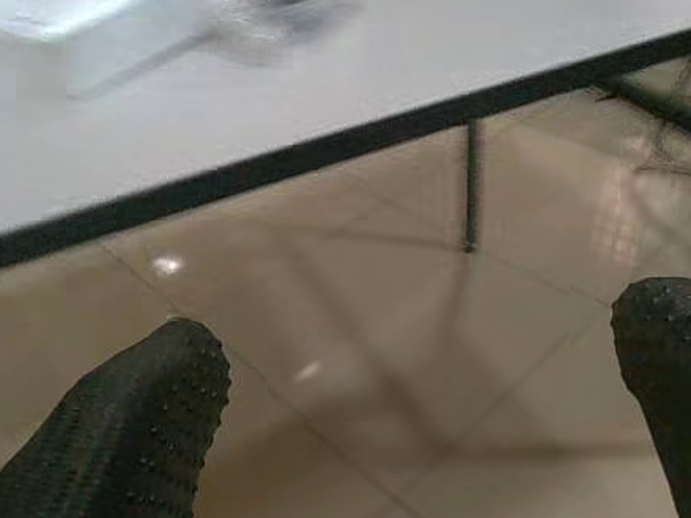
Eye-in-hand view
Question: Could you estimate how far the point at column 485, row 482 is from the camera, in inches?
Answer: 34.9

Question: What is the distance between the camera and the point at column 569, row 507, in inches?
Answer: 33.4

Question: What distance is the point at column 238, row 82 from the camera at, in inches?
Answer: 13.0

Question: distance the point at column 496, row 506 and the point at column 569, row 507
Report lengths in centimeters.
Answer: 10.0

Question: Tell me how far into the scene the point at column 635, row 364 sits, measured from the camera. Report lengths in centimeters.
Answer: 9.3

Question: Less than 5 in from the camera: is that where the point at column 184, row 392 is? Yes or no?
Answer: yes

